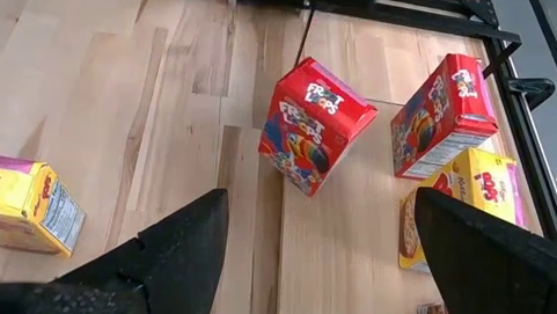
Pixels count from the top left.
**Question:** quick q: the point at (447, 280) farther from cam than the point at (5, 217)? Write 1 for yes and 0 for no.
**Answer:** 0

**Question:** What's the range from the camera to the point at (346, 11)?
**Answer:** About 570 millimeters.

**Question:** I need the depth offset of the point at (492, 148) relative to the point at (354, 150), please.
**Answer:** About 91 millimeters further away.

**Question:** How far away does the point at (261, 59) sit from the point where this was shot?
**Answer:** Roughly 504 millimeters from the viewpoint.

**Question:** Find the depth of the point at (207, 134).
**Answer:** It's roughly 441 millimeters from the lens.

